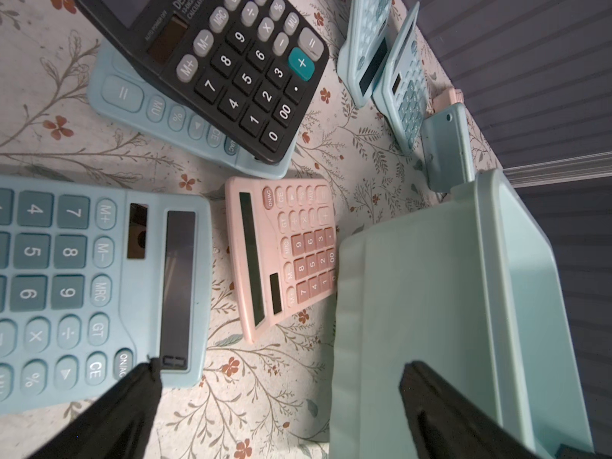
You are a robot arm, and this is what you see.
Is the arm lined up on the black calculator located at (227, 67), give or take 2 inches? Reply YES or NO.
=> NO
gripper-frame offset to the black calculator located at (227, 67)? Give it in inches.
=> 1.3 left, then 4.0 up, then 5.4 forward
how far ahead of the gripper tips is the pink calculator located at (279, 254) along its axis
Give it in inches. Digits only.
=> 5.3
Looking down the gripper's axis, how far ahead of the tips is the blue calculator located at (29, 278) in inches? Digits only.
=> 2.2
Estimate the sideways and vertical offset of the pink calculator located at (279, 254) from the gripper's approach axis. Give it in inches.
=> 0.1 right, then 1.4 down
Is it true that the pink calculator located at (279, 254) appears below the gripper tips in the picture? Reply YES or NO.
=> NO
